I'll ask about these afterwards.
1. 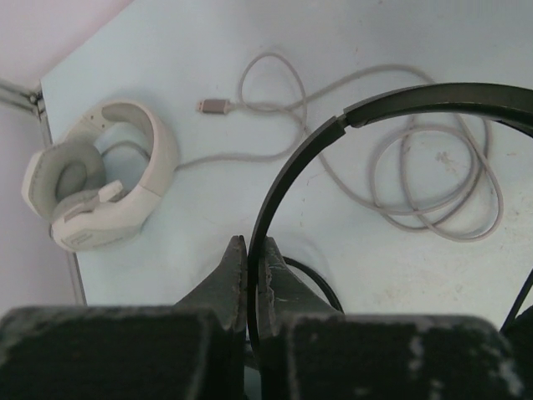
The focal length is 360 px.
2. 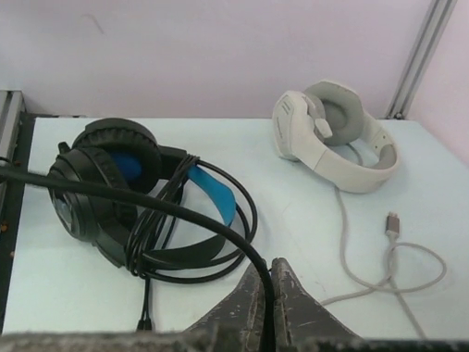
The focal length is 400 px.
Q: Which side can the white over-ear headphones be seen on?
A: Right
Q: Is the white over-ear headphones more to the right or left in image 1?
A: Left
